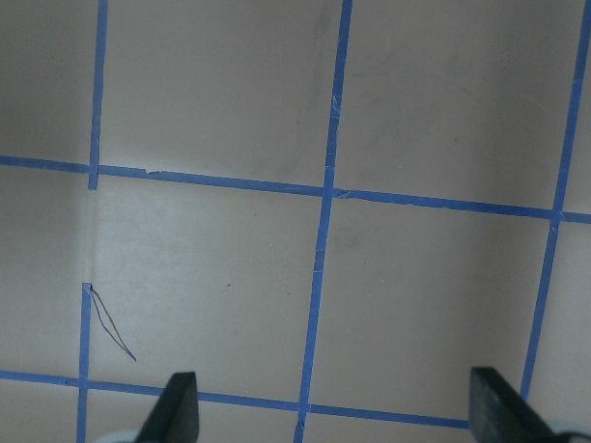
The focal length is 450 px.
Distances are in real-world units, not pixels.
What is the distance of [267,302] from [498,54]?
346 mm

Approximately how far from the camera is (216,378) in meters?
0.496

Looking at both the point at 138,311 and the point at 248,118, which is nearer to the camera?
the point at 248,118

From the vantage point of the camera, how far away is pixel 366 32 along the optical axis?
0.443 meters

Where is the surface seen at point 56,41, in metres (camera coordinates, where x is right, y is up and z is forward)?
(-0.242, 0.182, 0.453)

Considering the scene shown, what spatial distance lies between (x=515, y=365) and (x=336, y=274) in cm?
21.8

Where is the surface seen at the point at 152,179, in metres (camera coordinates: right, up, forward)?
(-0.150, 0.043, 0.469)

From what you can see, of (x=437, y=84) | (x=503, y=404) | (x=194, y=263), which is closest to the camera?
(x=503, y=404)

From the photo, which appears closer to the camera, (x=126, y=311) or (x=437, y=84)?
(x=437, y=84)

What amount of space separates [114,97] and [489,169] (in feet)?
1.279

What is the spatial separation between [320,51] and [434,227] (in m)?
0.214

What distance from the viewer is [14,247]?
483 mm

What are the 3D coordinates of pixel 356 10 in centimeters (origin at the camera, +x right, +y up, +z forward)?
(6.0, 20.9, 44.1)

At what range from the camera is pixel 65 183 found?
0.473 metres

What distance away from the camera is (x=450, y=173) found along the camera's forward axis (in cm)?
45.9

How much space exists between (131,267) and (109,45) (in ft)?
0.753

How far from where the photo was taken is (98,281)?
1.593ft

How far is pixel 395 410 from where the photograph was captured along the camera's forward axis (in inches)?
19.50

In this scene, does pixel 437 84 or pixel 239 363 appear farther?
pixel 239 363

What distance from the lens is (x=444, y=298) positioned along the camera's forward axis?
0.477 m

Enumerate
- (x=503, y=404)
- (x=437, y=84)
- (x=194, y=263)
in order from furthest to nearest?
(x=194, y=263) → (x=437, y=84) → (x=503, y=404)

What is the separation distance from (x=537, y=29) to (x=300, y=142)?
0.258 m

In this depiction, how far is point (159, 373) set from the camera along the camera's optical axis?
1.632ft
